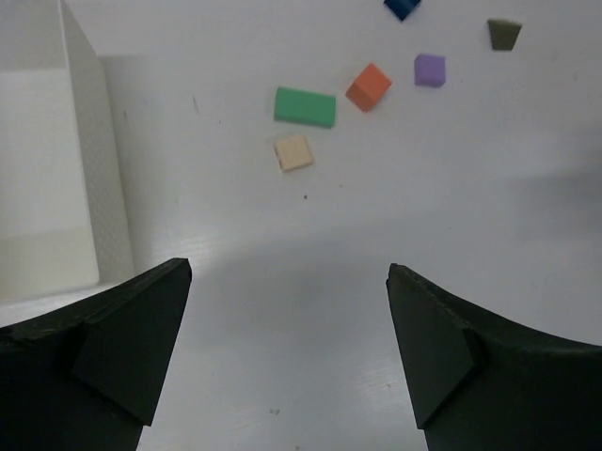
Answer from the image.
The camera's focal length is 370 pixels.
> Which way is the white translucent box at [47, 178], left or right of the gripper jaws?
Left.
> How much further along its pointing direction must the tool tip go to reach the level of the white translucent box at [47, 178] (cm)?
~14.8 centimetres.
